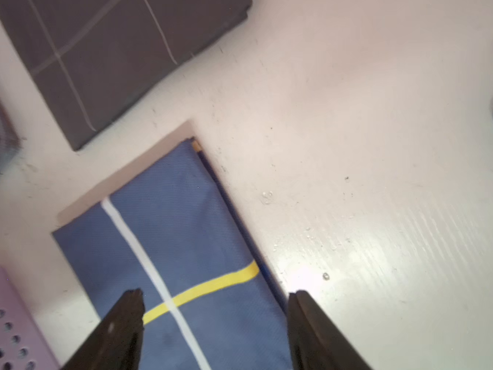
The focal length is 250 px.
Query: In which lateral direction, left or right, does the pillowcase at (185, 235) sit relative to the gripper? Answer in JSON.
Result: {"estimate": "left"}
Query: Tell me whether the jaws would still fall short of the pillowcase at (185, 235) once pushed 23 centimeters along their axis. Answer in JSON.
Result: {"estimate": false}
